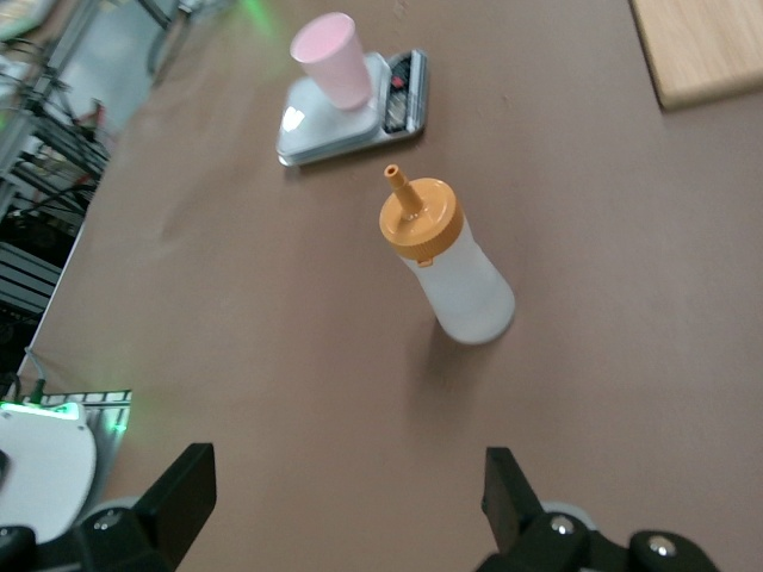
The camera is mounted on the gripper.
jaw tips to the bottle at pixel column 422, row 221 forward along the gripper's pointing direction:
13.9 centimetres.
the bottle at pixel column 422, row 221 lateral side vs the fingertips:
Right.
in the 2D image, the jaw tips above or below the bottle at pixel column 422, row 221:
Below.
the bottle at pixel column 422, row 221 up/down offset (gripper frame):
Up by 8.7 centimetres.
